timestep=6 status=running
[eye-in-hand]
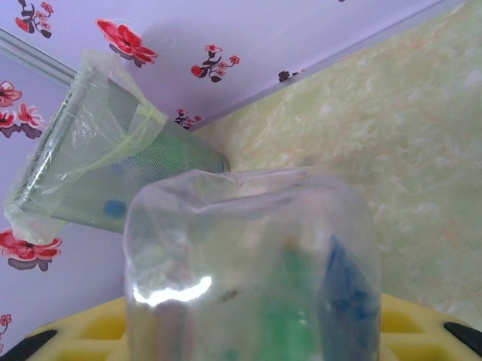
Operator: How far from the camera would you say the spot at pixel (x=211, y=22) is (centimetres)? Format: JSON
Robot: {"result_cm": 49.6}
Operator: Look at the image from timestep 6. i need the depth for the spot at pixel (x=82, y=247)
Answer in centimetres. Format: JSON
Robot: {"result_cm": 66.4}
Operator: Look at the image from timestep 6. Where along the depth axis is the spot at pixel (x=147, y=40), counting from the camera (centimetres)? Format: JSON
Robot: {"result_cm": 55.8}
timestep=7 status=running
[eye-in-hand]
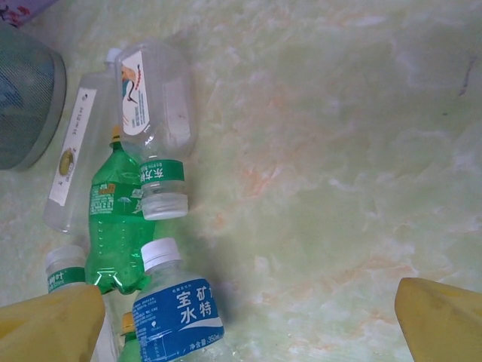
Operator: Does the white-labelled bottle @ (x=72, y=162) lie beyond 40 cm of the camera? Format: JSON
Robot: {"result": false}
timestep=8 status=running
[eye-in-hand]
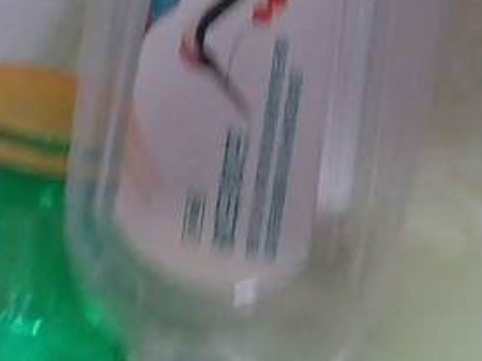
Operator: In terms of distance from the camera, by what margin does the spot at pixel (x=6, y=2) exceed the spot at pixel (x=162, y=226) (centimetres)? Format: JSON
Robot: {"result_cm": 6.5}
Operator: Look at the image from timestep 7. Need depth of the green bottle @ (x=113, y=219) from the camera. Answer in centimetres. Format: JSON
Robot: {"result_cm": 25.4}
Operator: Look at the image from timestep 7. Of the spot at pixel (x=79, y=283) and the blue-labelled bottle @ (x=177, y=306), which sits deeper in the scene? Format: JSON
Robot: {"result": "spot at pixel (x=79, y=283)"}
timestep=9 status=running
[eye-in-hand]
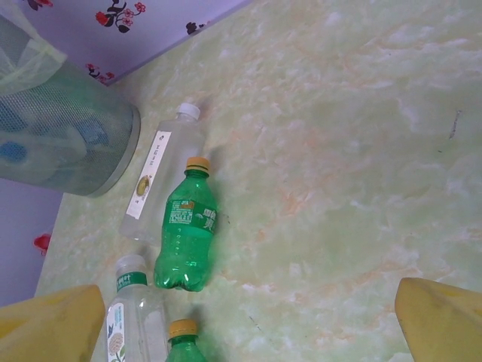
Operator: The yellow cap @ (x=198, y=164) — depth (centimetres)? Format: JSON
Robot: {"result_cm": 37.2}
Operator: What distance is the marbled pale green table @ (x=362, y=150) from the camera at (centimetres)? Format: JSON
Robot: {"result_cm": 29.3}
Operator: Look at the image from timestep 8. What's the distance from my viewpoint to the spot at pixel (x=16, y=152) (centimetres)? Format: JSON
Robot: {"result_cm": 12.9}
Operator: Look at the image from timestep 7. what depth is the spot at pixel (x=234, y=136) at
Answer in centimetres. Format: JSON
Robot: {"result_cm": 27.3}
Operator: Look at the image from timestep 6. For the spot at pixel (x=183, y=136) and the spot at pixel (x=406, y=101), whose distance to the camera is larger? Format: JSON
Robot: {"result": "spot at pixel (x=183, y=136)"}
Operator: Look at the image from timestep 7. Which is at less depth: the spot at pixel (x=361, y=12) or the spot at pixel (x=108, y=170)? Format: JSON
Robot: {"result": "spot at pixel (x=361, y=12)"}
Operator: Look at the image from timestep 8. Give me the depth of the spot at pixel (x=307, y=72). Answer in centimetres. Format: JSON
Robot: {"result_cm": 9.5}
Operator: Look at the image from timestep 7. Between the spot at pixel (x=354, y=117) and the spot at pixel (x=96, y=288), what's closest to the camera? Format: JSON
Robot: {"result": "spot at pixel (x=96, y=288)"}
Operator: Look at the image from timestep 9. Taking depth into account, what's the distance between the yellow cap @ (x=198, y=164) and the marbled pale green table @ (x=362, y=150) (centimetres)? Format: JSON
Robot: {"result_cm": 19.3}
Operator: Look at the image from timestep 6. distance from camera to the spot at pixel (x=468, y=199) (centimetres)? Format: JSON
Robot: {"result_cm": 27.0}
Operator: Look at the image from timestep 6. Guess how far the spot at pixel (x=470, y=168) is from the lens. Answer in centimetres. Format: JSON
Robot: {"result_cm": 27.9}
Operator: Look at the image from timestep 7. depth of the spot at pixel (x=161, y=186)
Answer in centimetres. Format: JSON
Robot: {"result_cm": 25.0}
